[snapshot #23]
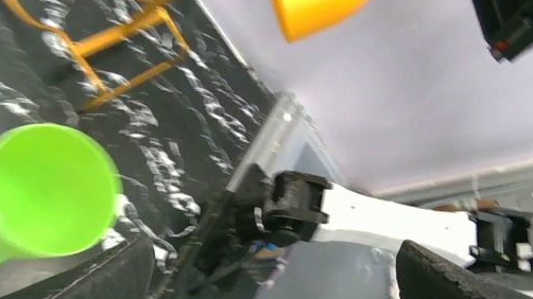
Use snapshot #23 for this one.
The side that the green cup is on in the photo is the left.
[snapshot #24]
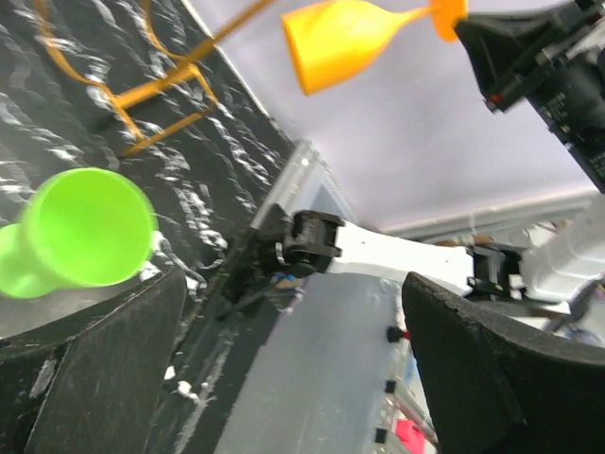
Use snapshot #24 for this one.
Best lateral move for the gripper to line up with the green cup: left.
